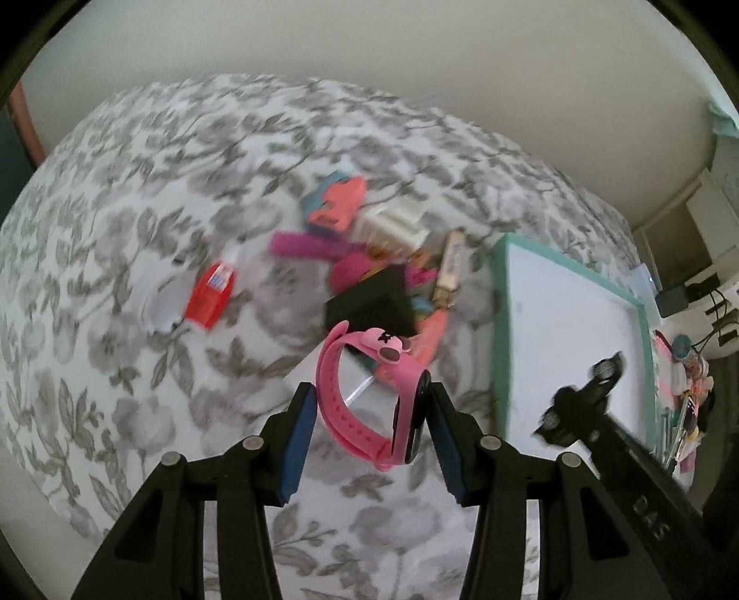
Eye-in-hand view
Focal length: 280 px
Q1. how far behind pixel x=184, y=290, depth-wise, is pixel x=526, y=208?
A1. About 102 mm.

Q2. Can you estimate how far pixel x=369, y=481 is from pixel x=184, y=290?
A2. About 209 mm.

Q3. How far off is pixel x=369, y=481 from whoever took this picture?
A3. About 180 mm.

Q4. what depth is pixel x=174, y=227 at
A4. About 216 mm.

Q5. Length of the straight line joining pixel x=246, y=249 and pixel x=174, y=227?
A5. About 87 mm.

